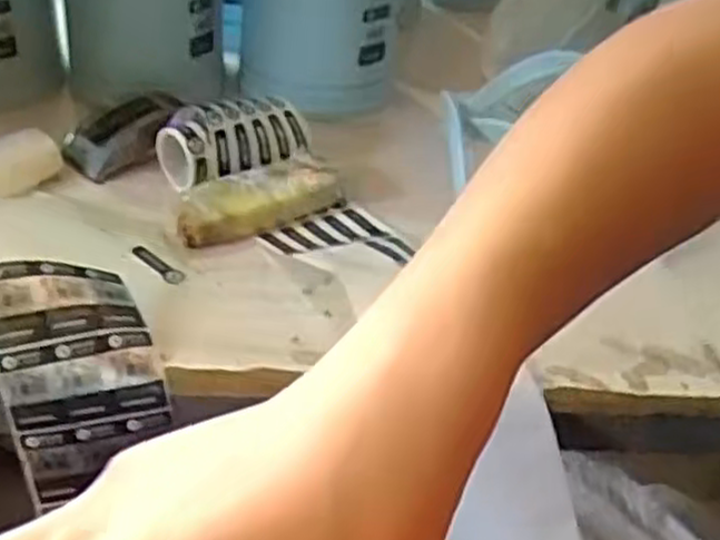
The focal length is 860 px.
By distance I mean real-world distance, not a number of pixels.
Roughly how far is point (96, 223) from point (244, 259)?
116mm

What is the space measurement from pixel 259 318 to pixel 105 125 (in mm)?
242

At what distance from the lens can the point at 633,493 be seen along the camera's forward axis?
796 mm

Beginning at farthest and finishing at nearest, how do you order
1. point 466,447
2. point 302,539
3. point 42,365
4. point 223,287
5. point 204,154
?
point 204,154
point 223,287
point 42,365
point 466,447
point 302,539

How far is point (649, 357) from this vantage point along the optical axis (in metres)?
0.587

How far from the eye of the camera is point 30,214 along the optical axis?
57.1 centimetres

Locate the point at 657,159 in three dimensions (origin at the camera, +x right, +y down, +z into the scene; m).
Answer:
(0.098, -0.037, 0.301)

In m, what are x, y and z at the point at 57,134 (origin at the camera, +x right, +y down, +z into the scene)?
(-0.286, -0.128, 0.783)

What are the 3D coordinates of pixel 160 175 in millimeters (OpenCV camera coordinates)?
(-163, -77, 692)

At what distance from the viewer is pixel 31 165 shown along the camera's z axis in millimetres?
647

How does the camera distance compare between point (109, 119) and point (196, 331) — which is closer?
point (196, 331)

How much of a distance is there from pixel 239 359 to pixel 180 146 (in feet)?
0.676

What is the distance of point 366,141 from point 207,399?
36.9cm

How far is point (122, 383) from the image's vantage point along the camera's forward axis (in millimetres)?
524

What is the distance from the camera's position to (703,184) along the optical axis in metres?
0.314

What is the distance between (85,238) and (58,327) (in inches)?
3.94

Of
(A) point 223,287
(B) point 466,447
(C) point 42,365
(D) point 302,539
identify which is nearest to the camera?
(D) point 302,539

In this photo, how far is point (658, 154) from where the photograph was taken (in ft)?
0.984

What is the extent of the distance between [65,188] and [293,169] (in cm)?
18.2

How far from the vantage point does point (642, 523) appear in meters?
0.801

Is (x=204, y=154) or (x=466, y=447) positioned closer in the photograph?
(x=466, y=447)

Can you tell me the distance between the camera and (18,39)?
2.392ft
